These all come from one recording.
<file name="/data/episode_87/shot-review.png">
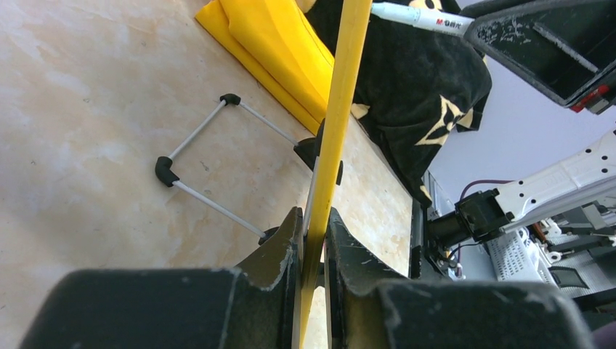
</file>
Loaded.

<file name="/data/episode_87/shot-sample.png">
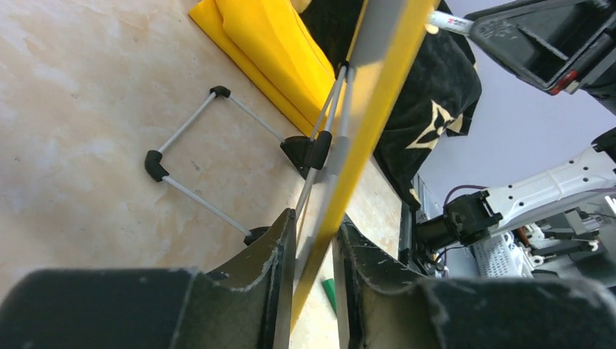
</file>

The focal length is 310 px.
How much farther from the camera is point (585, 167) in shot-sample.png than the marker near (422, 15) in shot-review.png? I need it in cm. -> 33.9
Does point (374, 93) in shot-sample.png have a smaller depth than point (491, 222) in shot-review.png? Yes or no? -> yes
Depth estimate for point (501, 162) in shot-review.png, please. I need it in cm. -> 85.4
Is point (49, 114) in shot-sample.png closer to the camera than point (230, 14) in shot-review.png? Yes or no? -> yes
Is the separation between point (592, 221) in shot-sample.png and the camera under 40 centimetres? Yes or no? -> no
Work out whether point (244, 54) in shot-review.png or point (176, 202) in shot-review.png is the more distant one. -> point (244, 54) in shot-review.png
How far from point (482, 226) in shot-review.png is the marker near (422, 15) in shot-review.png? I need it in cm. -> 49.6
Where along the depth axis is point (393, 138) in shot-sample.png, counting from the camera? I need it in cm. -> 65.0
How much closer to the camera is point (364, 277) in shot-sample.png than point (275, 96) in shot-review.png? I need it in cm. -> 36.9
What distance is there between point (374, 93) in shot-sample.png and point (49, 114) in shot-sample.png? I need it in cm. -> 22.2
